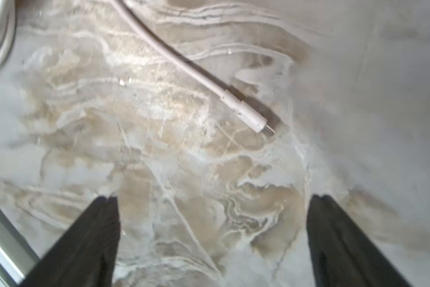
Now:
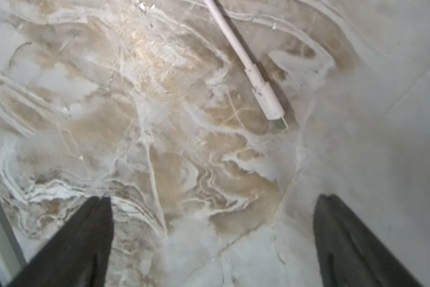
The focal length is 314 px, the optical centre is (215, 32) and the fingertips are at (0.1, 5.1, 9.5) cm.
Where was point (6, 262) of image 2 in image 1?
out of view
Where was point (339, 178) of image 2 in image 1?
[346, 159]
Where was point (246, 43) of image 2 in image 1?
[213, 75]
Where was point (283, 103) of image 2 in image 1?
[263, 112]
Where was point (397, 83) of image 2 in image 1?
[352, 52]
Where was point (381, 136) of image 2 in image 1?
[362, 104]
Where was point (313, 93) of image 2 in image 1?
[286, 93]
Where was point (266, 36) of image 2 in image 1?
[226, 62]
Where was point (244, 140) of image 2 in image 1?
[249, 159]
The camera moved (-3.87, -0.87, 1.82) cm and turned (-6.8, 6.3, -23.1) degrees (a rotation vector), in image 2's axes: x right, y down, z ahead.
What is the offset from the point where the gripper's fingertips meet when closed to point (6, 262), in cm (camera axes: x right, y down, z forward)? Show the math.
Same point in image 1: out of view, so can't triangulate
Estimated depth ≈ 20.4 cm
Right of the camera ≈ -13.6 cm
Down from the camera ≈ 13.9 cm
From the fingertips = (right, down, depth) - fingertips = (-13.6, 13.9, 20.4) - (0.1, 5.1, 9.5) = (-13.7, 8.8, 10.9) cm
Is that point where the fingertips would close? no
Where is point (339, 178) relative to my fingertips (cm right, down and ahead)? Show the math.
Same point in image 1: (346, 159)
Lens distortion: small
Corrected for the turn = (346, 159) rotated by (6.8, -6.3, 23.1) degrees = (255, 146)
Disparity in x = 255 - 339 = -84 px
Pixels from centre = 255 - 215 = 40 px
Depth = (focal length · move right - pixels from centre · move ahead) / disparity = (314 · (-3.87) - 40 · 1.82) / (-84) = (-1215.18 - 72.8) / (-84) = -1287.98 / (-84) = 15.3 cm
Right of the camera ≈ 6.1 cm
Down from the camera ≈ 6.7 cm
From the fingertips = (right, down, depth) - fingertips = (6.1, 6.7, 15.3) - (0.1, 5.1, 9.5) = (6.0, 1.6, 5.8) cm
Is that point where the fingertips would close? no
